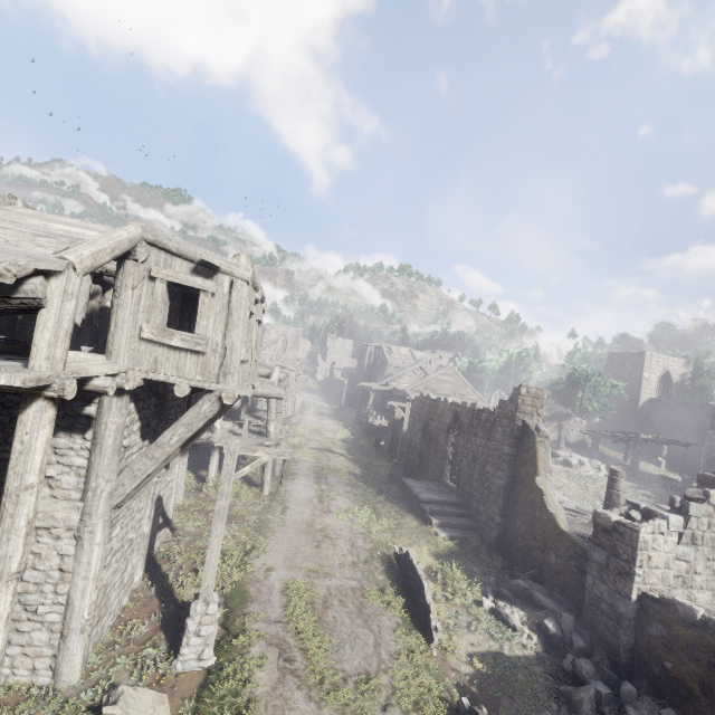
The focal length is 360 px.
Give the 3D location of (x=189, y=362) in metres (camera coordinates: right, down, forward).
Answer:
(-3.64, 0.11, 7.73)

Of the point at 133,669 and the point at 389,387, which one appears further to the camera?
the point at 389,387

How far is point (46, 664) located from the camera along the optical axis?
6.93m

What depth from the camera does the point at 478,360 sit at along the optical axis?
46.3 m

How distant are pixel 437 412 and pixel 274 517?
11858 millimetres

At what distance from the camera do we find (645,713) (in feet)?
26.0

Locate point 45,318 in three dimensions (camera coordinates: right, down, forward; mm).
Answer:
(-4517, -558, 5172)

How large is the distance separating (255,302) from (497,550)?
43.8 ft

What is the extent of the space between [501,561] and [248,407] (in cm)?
1566

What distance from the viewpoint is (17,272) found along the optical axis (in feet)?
15.6

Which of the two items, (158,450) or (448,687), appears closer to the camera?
(158,450)

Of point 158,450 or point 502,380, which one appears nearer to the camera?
point 158,450

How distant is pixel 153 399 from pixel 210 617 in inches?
208

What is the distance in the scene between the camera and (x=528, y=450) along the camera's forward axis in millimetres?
14062

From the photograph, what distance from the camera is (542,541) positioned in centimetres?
1263

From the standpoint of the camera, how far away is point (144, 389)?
8.68 metres

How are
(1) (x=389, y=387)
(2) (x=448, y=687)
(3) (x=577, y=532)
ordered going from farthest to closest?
1. (1) (x=389, y=387)
2. (3) (x=577, y=532)
3. (2) (x=448, y=687)

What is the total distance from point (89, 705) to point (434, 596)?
8762 mm

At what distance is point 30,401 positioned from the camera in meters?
5.10

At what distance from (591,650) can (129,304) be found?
1455cm

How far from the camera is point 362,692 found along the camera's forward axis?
757 cm

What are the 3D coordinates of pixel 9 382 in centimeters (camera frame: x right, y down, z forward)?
(-440, 32, 452)

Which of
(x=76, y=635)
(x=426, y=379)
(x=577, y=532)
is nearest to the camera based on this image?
(x=76, y=635)
